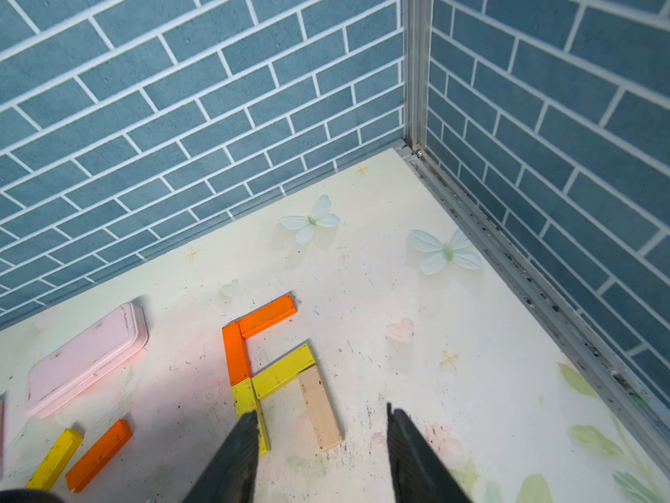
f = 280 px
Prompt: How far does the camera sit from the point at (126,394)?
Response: It's about 423 mm away.

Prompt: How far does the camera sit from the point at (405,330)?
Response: It's about 395 mm away.

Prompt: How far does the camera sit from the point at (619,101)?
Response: It's about 269 mm away.

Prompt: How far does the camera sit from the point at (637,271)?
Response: It's about 308 mm away.

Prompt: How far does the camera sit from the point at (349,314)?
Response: It's about 423 mm away.

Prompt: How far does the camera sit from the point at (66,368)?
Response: It's about 434 mm away.

